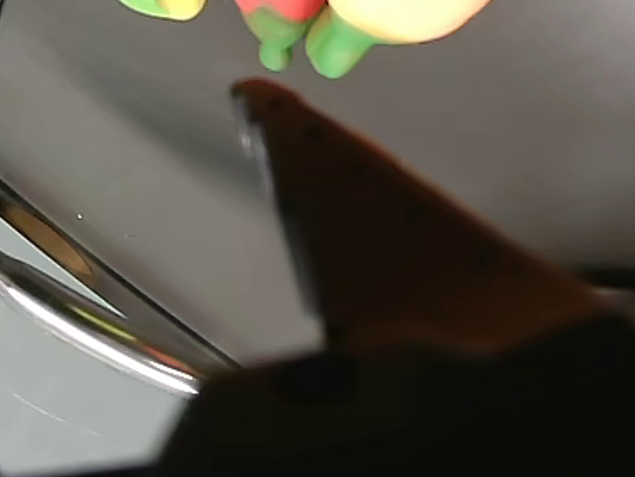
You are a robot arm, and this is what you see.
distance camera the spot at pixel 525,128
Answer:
25.5 cm
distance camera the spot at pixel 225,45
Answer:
29.2 cm
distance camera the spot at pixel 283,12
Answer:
22.2 cm
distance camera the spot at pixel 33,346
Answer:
51.3 cm
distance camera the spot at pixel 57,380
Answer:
51.6 cm
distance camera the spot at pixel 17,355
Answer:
50.4 cm
